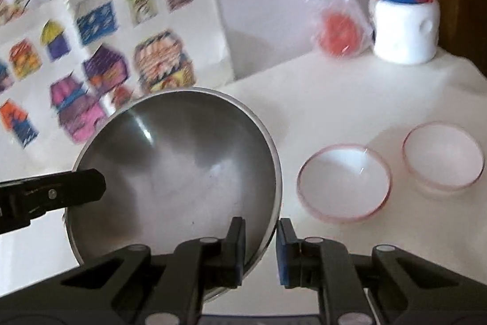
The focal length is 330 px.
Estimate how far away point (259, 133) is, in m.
0.16
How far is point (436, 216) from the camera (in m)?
0.28
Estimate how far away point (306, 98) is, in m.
0.44
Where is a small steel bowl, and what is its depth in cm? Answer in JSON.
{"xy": [185, 161], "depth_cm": 18.5}
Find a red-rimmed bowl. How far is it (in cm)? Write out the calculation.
Position in the image: (344, 181)
Endpoints: (297, 183), (391, 183)
Span in pixels = 391 − 297 = 94 px
Real span ≈ 8.8 cm
Depth = focal length × real span ÷ span in pixels = 330 × 8.8 ÷ 94 = 30.9 cm
